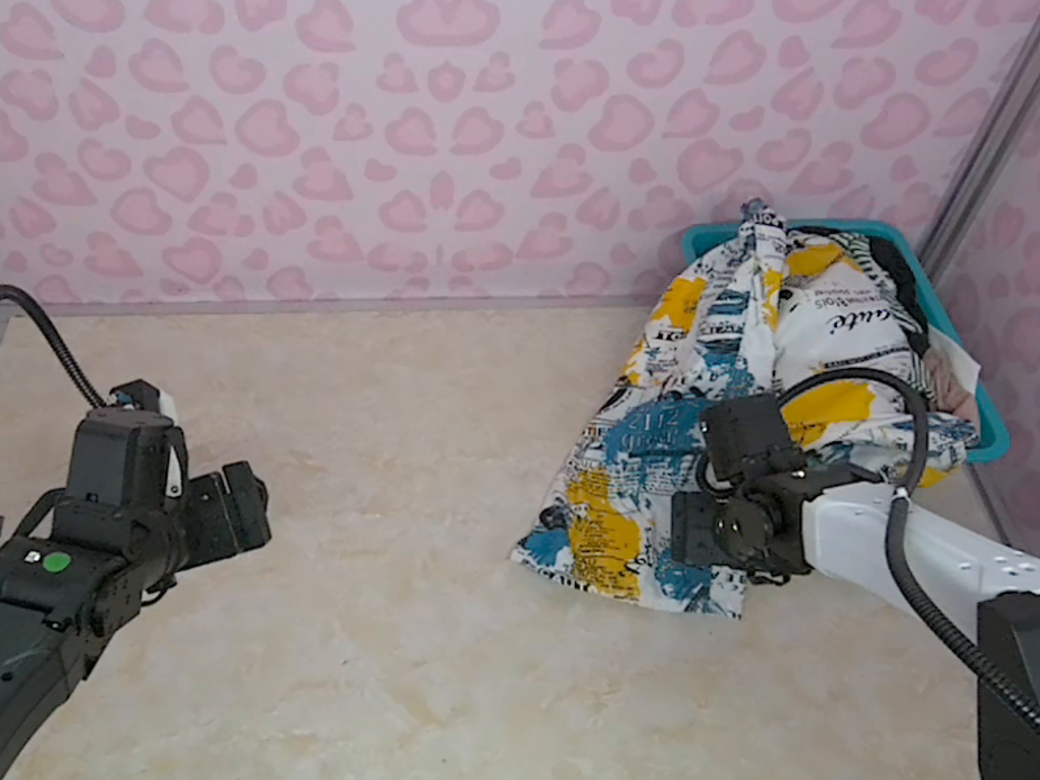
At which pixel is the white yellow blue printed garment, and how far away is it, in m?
(760, 312), 0.955 m
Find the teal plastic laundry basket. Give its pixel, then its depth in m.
(696, 242), 1.159 m
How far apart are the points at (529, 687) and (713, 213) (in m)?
0.603
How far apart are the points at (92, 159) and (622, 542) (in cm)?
71.4
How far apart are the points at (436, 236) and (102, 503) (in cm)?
67.3
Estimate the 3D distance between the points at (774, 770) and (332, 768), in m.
0.392
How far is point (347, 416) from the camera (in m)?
1.123
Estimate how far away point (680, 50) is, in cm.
101.4
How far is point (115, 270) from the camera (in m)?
1.225
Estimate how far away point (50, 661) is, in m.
0.523
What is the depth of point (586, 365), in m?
1.184
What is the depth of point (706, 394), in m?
0.981
